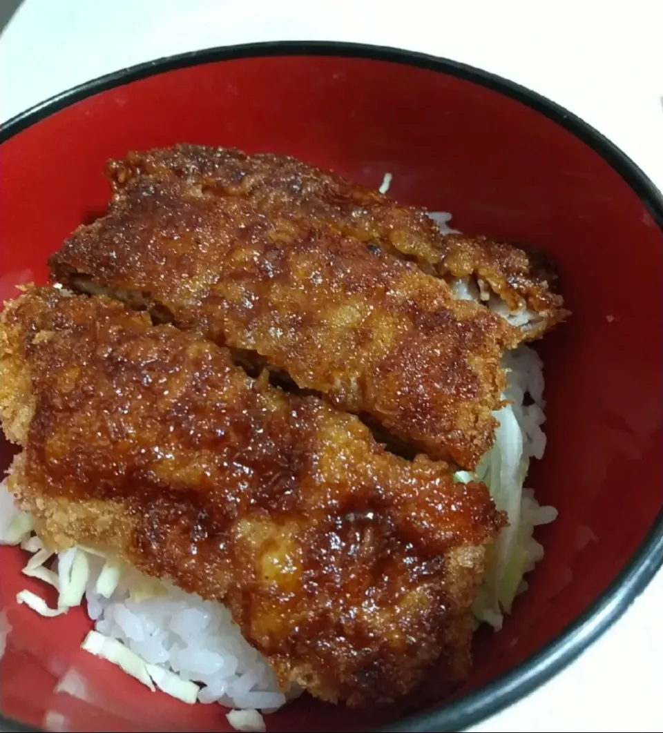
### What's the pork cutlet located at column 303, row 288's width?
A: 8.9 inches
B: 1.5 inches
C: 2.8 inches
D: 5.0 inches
B: 1.5 inches

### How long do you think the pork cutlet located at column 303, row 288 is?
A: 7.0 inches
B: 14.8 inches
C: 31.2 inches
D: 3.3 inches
D: 3.3 inches

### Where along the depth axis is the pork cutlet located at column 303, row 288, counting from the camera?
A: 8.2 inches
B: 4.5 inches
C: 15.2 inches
A: 8.2 inches

